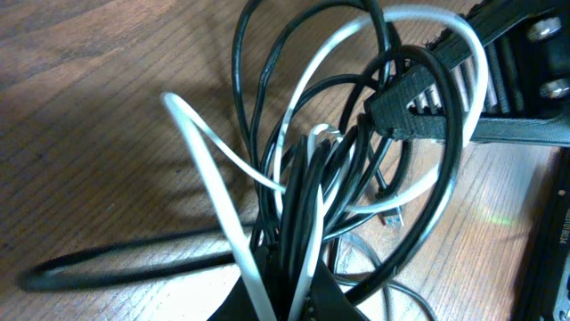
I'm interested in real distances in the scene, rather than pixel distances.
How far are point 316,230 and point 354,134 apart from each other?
49 millimetres

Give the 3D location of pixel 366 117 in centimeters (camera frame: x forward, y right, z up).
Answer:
(12.3, 3.4, 1.9)

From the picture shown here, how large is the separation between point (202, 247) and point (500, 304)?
29.1 cm

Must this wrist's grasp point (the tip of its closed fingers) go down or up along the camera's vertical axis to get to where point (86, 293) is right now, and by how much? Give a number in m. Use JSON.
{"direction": "down", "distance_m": 0.026}

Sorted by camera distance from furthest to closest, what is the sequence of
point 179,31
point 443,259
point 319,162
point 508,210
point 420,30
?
point 508,210
point 420,30
point 443,259
point 179,31
point 319,162

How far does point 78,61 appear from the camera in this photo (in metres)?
0.14

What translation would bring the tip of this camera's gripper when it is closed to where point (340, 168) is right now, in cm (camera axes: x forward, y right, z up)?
(1.7, 2.2, 3.1)

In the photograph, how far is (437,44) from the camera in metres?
0.11

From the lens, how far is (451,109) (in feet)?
0.28

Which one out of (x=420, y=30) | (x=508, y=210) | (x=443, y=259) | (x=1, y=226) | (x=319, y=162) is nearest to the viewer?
(x=319, y=162)

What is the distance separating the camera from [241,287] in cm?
6.7

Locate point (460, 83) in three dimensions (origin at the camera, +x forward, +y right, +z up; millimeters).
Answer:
(109, 66, 29)

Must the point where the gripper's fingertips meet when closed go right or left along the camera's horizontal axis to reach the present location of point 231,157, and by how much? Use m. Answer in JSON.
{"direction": "left", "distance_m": 0.028}

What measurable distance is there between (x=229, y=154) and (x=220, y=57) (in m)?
0.06

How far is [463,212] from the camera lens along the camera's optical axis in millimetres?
265

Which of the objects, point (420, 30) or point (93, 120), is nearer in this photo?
point (93, 120)

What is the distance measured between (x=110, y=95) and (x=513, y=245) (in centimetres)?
37.7

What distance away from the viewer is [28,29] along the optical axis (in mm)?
130

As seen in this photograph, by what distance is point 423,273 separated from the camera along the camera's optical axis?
0.23 meters

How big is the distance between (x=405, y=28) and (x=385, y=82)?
171 mm

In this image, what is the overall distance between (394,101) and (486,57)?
0.115ft

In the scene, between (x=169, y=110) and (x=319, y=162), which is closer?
(x=319, y=162)

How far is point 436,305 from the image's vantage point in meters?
0.23

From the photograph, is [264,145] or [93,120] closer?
[93,120]

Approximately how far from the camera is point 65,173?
0.427ft

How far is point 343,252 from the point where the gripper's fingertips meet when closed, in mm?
113

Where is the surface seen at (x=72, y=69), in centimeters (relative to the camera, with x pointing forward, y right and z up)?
(13.6, -10.2, 4.3)
